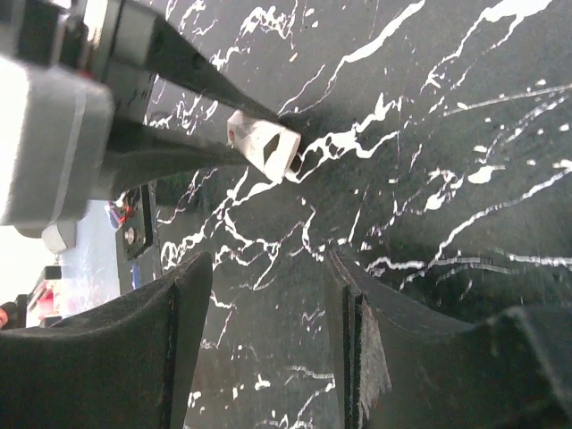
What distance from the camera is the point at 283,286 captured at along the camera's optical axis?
0.735 ft

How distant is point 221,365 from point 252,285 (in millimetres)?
74

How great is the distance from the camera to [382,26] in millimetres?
183

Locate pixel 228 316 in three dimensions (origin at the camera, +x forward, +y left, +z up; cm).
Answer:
(26.8, 4.4, -7.5)

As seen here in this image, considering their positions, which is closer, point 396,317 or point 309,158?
point 396,317

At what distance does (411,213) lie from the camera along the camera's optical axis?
16.4cm

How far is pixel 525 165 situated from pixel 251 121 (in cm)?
15.0

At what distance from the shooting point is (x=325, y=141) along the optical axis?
0.206m

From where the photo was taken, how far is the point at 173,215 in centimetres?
34.9

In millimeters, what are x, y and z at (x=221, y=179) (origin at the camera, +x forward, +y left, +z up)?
(288, 54, 32)

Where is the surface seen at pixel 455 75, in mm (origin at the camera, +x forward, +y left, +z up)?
(153, -74, 62)

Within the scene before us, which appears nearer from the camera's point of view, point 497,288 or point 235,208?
point 497,288

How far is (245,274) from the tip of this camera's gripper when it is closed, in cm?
11.0

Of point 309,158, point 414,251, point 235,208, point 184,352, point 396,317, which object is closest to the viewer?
point 396,317

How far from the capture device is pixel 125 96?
162mm

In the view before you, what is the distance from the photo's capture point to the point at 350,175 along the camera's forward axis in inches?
7.53

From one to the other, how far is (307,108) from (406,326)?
0.176 metres

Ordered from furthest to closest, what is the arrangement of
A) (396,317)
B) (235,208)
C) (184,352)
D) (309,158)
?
(235,208)
(309,158)
(184,352)
(396,317)

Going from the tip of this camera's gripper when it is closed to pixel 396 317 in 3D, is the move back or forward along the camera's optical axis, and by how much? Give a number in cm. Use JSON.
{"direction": "back", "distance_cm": 7.3}

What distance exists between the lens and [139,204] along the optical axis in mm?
401

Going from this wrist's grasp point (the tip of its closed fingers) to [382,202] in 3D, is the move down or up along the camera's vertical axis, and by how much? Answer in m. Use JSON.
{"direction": "up", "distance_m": 0.024}

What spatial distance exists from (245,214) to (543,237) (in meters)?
0.182

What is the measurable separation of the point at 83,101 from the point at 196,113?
0.252 meters

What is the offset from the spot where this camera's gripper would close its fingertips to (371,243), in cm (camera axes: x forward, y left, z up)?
(3.0, -5.1, 0.4)

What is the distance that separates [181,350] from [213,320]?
0.183 meters

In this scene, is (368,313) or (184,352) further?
(184,352)

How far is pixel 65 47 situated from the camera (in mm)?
126
